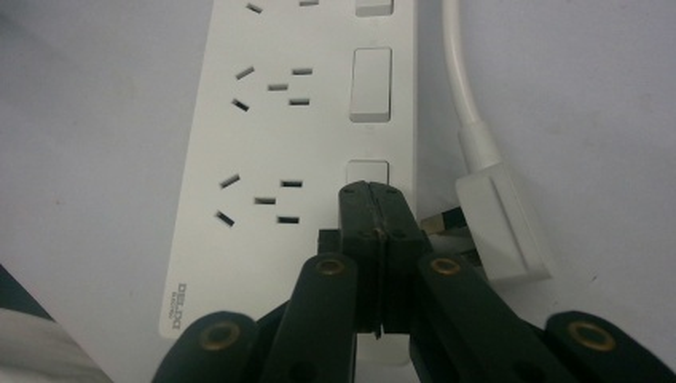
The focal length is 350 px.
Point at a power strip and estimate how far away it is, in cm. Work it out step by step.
Position in the image: (303, 123)
Edges: (185, 169), (413, 169)
Apparent span = 413 − 185 = 228 px
Physical span ≈ 8.4 cm
Distance from the camera = focal length × physical span / apparent span = 350 × 8.4 / 228 = 12.9 cm
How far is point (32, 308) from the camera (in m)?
0.154
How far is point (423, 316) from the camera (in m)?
0.069
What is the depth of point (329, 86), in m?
0.127
